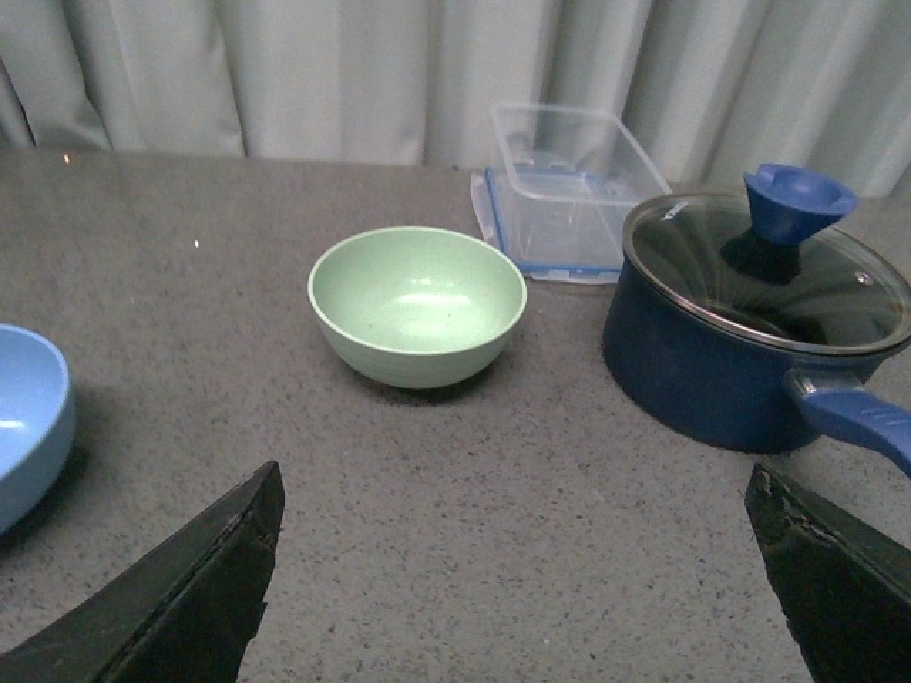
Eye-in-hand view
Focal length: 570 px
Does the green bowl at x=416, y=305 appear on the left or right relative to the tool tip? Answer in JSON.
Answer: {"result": "left"}
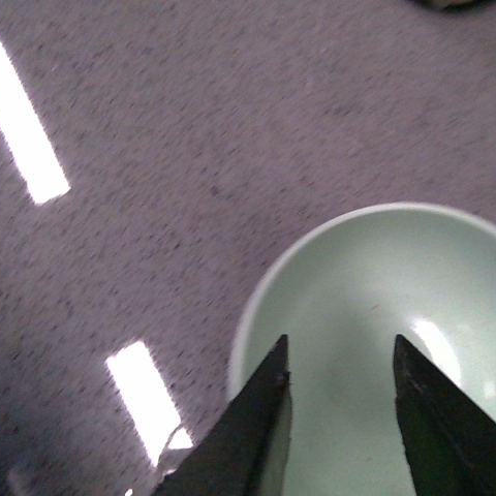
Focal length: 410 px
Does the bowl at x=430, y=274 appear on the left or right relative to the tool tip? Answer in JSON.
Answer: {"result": "right"}
